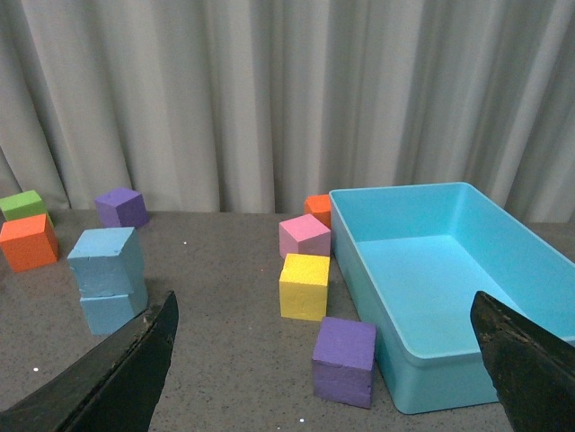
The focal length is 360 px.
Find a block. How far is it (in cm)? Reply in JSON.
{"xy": [344, 351], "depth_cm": 35.5}
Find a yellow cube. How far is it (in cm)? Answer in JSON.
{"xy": [304, 276], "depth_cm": 44.7}
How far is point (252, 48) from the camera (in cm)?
56.5
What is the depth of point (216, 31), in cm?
58.3
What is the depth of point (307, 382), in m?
0.39
